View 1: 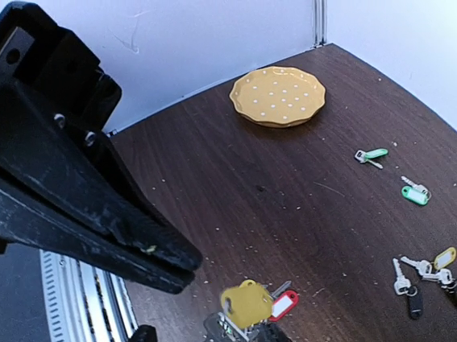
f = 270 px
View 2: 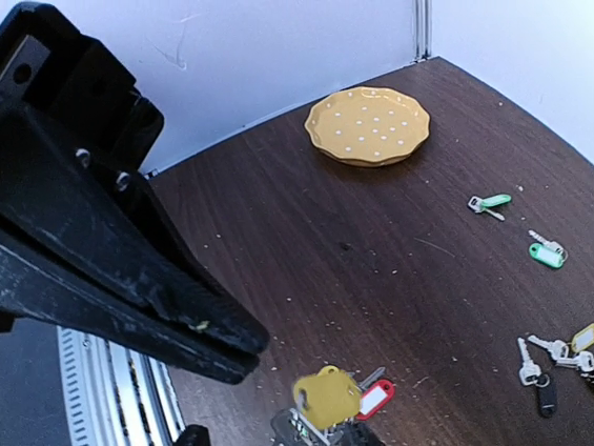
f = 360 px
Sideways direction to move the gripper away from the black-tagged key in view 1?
left
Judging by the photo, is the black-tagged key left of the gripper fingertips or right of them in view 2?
right
